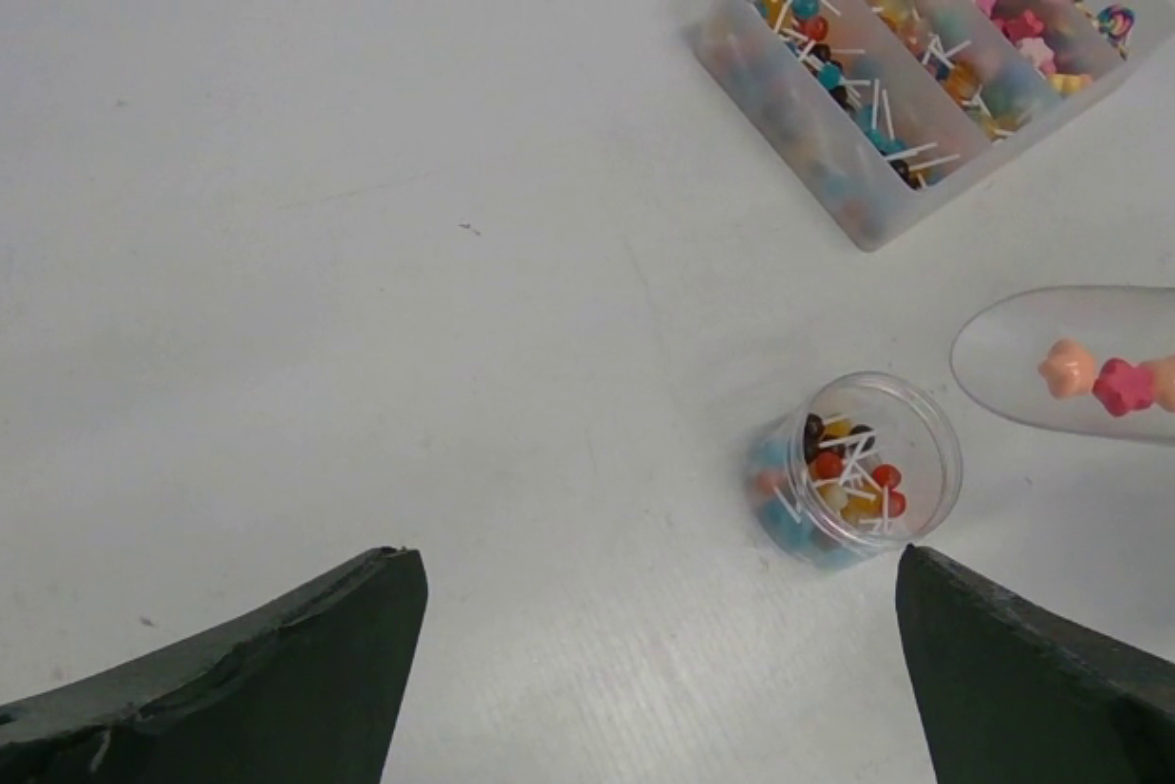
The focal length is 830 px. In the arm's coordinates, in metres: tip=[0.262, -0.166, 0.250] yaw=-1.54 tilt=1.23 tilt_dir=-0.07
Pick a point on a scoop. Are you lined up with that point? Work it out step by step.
Scoop: at (1164, 366)
Where the gripper would land if lowered vertically: (511, 679)
Error right in the picture ≈ 0.208 m
Error up in the picture ≈ 0.101 m
Picture right, in the arm's axes = (cos(yaw), sin(yaw)) = (cos(-1.54), sin(-1.54)) = (0.031, -1.000)
Picture up, in the arm's axes = (-sin(yaw), cos(yaw)) = (1.000, 0.031)
Move = error right × picture right + error up × picture up = 0.208 × (0.031, -1.000) + 0.101 × (1.000, 0.031) = (0.107, -0.205) m
Target = tip + move = (0.262, -0.166) + (0.107, -0.205) = (0.369, -0.371) m
Distance to move = √(0.107² + (-0.205)²) = 0.231 m
Lined up (within 0.02 m)? 0.231 ≥ 0.02, so no
